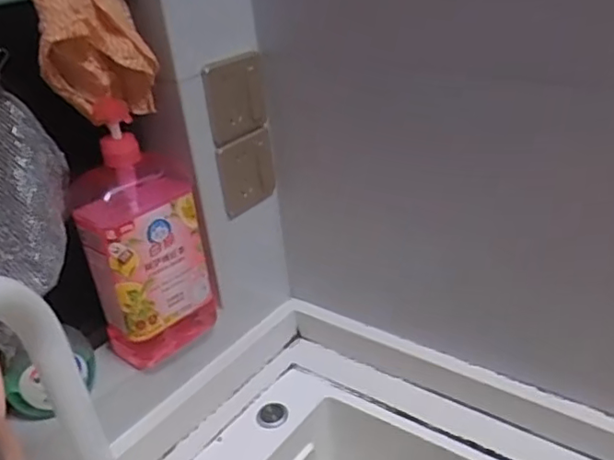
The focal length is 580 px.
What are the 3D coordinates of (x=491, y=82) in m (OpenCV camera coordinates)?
(0.158, -0.127, 0.493)

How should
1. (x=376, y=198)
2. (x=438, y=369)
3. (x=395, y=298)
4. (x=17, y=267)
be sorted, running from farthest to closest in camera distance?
1. (x=395, y=298)
2. (x=376, y=198)
3. (x=438, y=369)
4. (x=17, y=267)

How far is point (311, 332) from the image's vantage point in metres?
0.835

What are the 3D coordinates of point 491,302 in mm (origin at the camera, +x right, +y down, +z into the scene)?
(288, 113, 898)

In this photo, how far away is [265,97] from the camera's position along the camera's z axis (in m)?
0.704

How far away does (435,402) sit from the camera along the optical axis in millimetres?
724

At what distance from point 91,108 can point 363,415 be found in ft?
1.537

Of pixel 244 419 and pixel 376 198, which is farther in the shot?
pixel 376 198

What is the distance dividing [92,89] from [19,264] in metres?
0.174

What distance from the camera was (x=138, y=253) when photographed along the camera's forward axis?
23.59 inches

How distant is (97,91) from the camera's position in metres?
0.568

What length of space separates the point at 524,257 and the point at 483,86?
1.258ft

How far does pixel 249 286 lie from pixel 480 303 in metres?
0.365

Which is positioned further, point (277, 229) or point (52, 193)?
point (277, 229)

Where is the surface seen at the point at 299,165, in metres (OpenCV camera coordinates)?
(-0.010, -0.089, 0.801)

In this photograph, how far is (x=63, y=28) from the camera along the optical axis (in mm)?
504

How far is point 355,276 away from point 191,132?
40.0 cm

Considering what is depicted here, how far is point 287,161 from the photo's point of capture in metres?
0.806

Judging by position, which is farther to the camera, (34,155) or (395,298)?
(395,298)

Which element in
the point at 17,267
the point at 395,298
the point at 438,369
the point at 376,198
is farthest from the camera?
the point at 395,298

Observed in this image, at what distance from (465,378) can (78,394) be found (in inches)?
16.83

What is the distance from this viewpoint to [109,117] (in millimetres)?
589

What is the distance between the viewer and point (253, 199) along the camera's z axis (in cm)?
72.2
